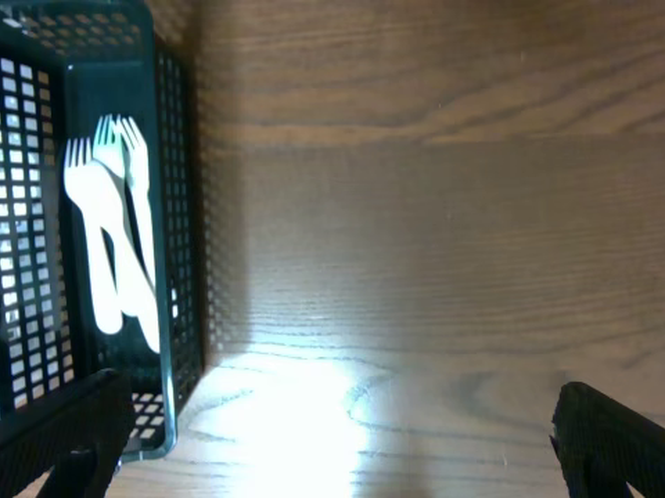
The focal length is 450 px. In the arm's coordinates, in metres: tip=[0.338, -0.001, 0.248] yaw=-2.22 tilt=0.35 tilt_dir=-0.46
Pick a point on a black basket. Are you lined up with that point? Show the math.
Black basket: pixel (61, 62)
Spot straight below the gripper: (364, 265)
Gap right in the image ≈ -0.231 m
Gap up in the image ≈ 0.155 m
Image right, in the arm's axes = (cos(yaw), sin(yaw)) = (cos(-2.22), sin(-2.22)) = (-0.605, -0.797)
Image up, in the arm's axes = (-sin(yaw), cos(yaw)) = (0.797, -0.605)
Move = gap right · image right + gap up · image up = -0.231 · (-0.605, -0.797) + 0.155 · (0.797, -0.605) = (0.263, 0.090) m
Target = tip + move = (0.338, -0.001) + (0.263, 0.090) = (0.601, 0.089) m
Distance to move = √(0.263² + 0.090²) = 0.278 m
Lined up (within 0.02 m)? 0.278 ≥ 0.02, so no
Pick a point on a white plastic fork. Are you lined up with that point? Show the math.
White plastic fork: pixel (104, 298)
Spot straight below the gripper: (364, 265)
Gap right in the image ≈ -0.209 m
Gap up in the image ≈ -0.028 m
Image right, in the arm's axes = (cos(yaw), sin(yaw)) = (cos(-2.22), sin(-2.22)) = (-0.605, -0.797)
Image up, in the arm's axes = (-sin(yaw), cos(yaw)) = (0.797, -0.605)
Move = gap right · image right + gap up · image up = -0.209 · (-0.605, -0.797) + (-0.028) · (0.797, -0.605) = (0.104, 0.184) m
Target = tip + move = (0.338, -0.001) + (0.104, 0.184) = (0.442, 0.183) m
Distance to move = √(0.104² + 0.184²) = 0.211 m
Lined up (within 0.02 m)? 0.211 ≥ 0.02, so no
